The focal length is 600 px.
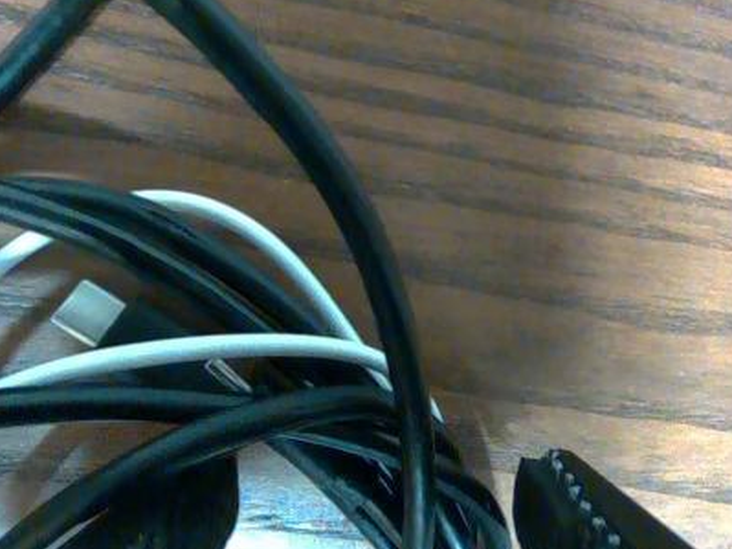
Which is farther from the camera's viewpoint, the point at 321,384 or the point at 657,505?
the point at 657,505

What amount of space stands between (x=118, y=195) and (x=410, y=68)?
4.9 centimetres

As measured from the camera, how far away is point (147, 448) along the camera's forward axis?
77mm

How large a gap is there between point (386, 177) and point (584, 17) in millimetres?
45

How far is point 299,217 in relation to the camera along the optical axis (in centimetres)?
9.5

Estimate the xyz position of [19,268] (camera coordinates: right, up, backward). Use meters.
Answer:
(-0.050, 0.001, -0.087)

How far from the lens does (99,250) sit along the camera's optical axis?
82mm

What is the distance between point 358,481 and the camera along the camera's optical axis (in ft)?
0.302

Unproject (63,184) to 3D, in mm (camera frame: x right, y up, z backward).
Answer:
(-41, 12, -80)

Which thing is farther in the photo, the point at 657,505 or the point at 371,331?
the point at 657,505

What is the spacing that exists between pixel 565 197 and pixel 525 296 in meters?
0.019

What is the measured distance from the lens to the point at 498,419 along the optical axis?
0.358 feet

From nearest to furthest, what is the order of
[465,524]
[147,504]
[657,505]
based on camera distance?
[147,504] → [465,524] → [657,505]

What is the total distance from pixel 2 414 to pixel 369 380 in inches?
1.96

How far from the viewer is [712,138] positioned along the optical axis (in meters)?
0.112

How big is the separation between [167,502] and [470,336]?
55 millimetres

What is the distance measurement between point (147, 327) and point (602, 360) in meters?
0.082

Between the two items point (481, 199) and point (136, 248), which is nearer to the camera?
point (136, 248)

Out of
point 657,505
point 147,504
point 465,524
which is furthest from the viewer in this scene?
point 657,505

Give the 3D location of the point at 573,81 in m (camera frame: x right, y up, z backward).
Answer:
(0.036, 0.034, -0.104)

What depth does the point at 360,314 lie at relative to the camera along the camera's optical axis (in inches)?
3.89

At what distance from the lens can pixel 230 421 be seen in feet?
0.264

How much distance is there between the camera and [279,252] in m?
0.091
